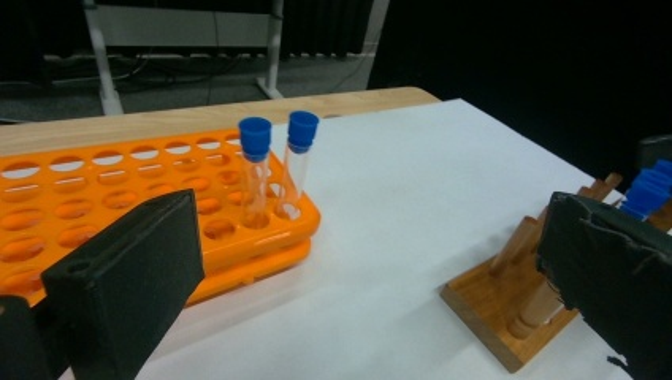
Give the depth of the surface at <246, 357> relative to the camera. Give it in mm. ~197 millimetres
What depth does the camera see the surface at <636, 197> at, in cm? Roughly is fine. ~19 centimetres
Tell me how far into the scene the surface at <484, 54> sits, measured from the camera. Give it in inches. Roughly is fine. ~43 inches
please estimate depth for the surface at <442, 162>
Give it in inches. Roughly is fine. ~16 inches
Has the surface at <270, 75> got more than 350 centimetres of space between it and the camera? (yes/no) no
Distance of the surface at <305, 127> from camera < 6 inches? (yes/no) no
